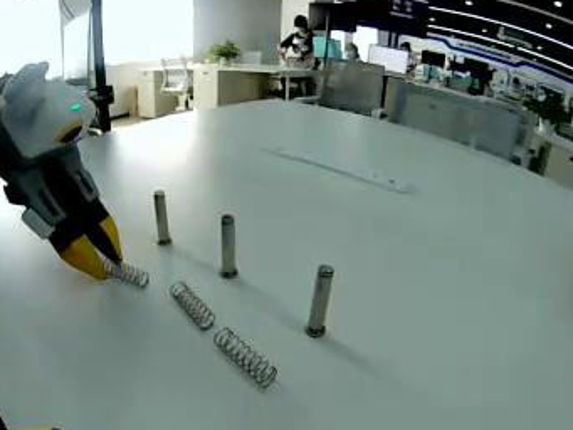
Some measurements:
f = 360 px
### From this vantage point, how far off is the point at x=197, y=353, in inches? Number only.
9.4

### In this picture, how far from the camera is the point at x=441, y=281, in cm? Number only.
34.6

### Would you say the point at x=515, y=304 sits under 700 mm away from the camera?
yes

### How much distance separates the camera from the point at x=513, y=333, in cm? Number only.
27.9

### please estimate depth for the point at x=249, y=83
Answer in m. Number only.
4.147

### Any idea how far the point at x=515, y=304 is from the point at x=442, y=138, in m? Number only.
0.854

